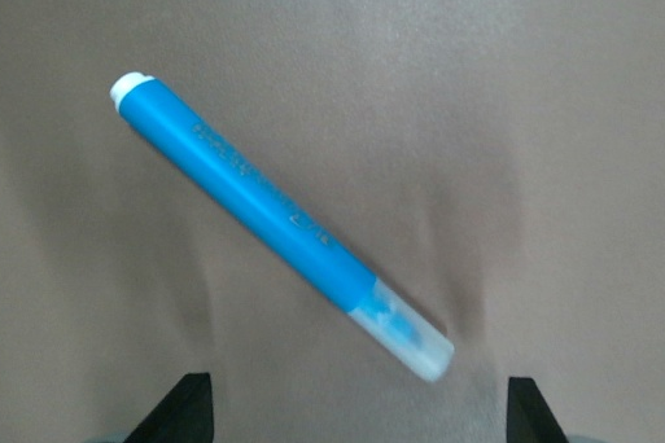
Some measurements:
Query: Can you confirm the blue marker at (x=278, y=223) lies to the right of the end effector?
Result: nope
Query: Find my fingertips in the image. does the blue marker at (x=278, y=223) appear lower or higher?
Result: higher
